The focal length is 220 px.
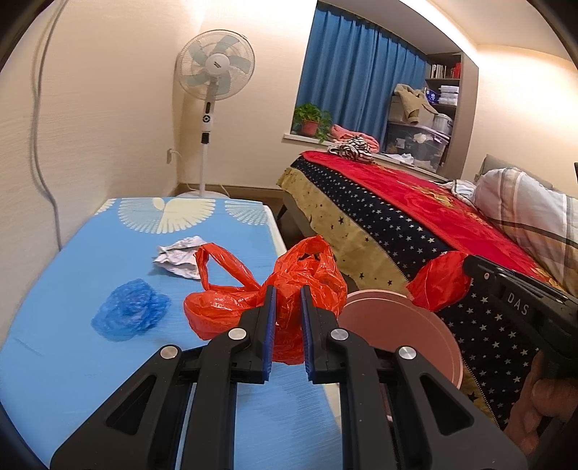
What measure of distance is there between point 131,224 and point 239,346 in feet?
1.601

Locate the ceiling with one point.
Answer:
(469,32)

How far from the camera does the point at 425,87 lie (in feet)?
6.705

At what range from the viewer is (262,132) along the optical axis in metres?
1.458

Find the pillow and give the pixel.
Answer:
(523, 213)

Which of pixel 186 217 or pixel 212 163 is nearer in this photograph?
pixel 186 217

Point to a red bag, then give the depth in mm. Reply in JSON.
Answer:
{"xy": [225, 310], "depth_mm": 128}

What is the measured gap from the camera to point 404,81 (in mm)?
2006

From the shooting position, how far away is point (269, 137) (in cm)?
149.2

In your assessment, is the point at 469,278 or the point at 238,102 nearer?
the point at 469,278

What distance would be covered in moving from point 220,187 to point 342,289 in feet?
5.095

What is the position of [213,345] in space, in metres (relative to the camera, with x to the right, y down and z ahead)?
(-0.026, 0.038, 0.068)

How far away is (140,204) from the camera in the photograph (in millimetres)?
481

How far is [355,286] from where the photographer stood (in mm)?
579

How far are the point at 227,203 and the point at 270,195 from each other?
1140 mm

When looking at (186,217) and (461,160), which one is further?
(461,160)

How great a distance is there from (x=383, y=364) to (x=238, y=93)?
1.609 m

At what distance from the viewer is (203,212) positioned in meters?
0.515

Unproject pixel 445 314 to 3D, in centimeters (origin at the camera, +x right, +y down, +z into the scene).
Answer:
(28.3, 14.1, 31.3)

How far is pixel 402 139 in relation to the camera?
2.090 metres
